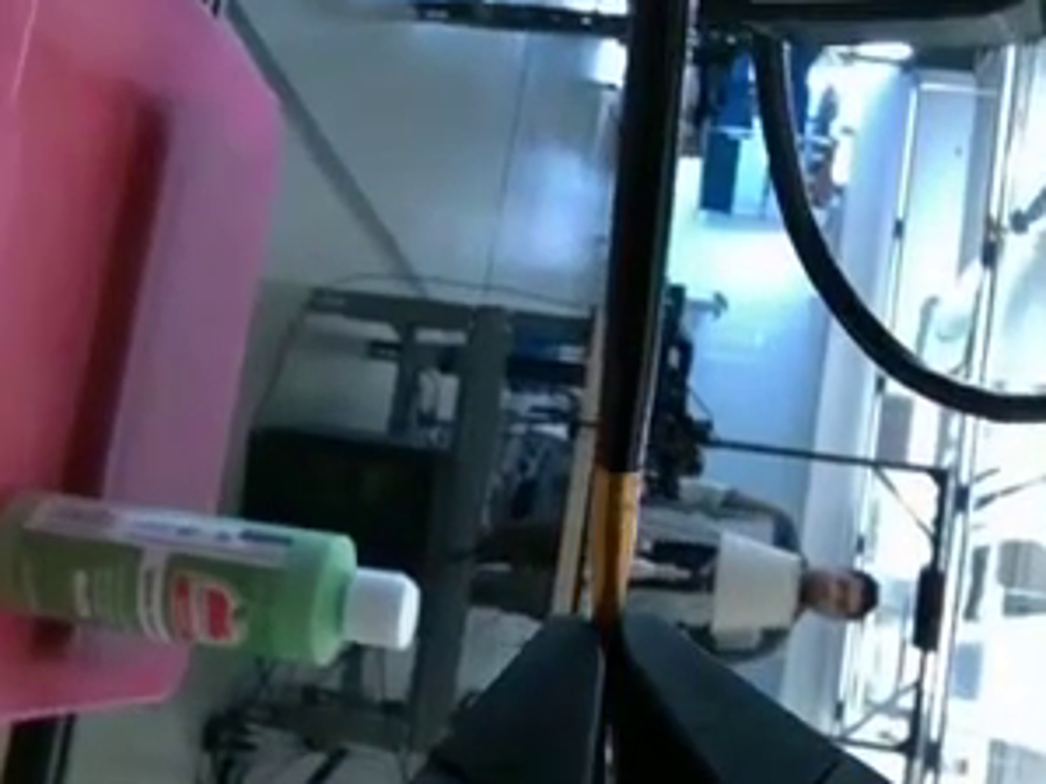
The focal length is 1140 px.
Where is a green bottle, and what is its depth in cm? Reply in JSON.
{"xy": [148, 572], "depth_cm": 41.7}
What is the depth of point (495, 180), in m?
5.046
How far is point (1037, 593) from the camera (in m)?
3.895
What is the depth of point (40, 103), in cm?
42.8
